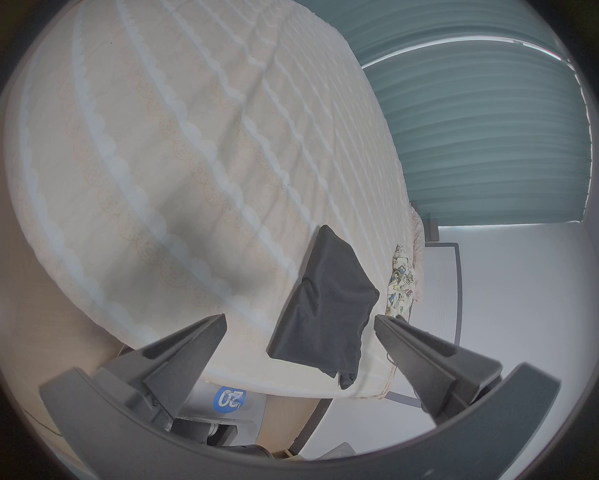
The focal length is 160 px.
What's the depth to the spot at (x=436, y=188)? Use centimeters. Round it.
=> 131 cm.
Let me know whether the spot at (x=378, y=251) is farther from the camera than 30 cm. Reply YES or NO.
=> YES.
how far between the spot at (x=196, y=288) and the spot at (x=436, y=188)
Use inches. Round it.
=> 79 in.
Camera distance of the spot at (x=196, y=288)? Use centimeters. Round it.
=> 13 cm.
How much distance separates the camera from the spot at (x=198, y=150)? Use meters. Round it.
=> 0.13 m.
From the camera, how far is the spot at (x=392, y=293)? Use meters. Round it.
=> 0.59 m.
